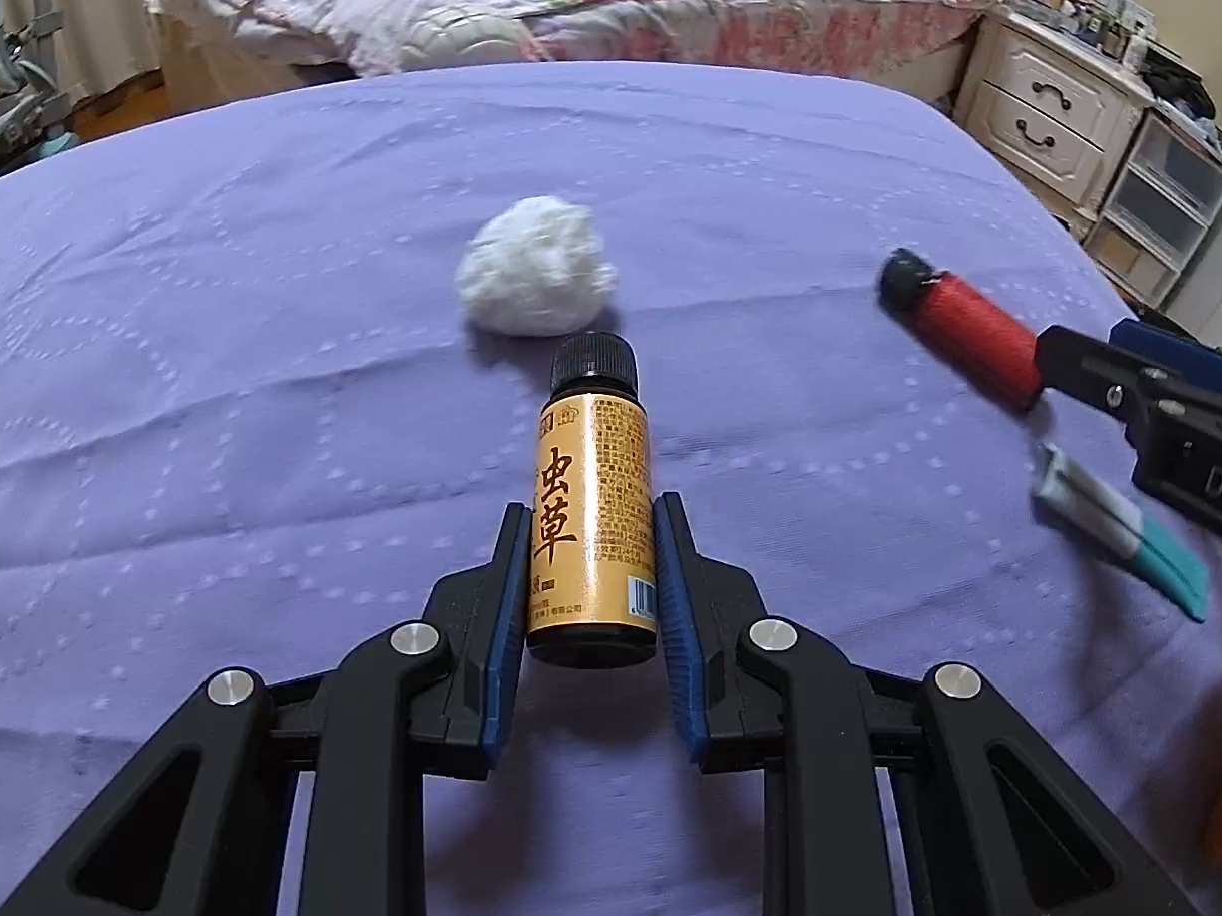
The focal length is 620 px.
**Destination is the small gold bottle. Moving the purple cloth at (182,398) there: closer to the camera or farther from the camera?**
closer

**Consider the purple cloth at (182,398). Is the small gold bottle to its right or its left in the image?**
right

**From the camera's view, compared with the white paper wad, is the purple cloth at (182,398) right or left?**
left

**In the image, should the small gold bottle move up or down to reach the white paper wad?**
up

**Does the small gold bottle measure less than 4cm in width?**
yes

